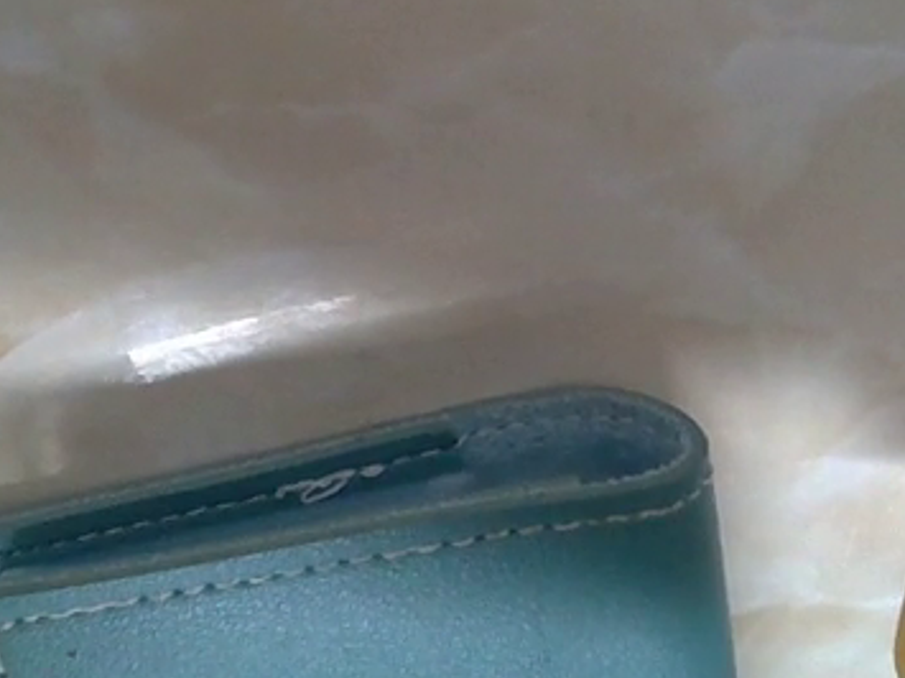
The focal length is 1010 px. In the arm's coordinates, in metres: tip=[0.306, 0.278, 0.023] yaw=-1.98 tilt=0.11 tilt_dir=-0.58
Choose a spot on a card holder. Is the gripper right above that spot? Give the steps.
Card holder: pixel (370, 666)
Where the gripper would land: (427, 608)
Gap right in the image ≈ -0.005 m
Gap up in the image ≈ -0.006 m
Image right, in the arm's axes = (cos(yaw), sin(yaw)) = (cos(-1.98), sin(-1.98)) = (-0.398, -0.917)
Image up, in the arm's axes = (-sin(yaw), cos(yaw)) = (0.917, -0.398)
Move = gap right × image right + gap up × image up = -0.005 × (-0.398, -0.917) + (-0.006) × (0.917, -0.398) = (-0.004, 0.007) m
New position = tip + move = (0.306, 0.278) + (-0.004, 0.007) = (0.302, 0.285) m
Length of the move = √((-0.004)² + 0.007²) = 0.008 m
Lined up (within 0.02 m)? 0.008 < 0.02, so yes
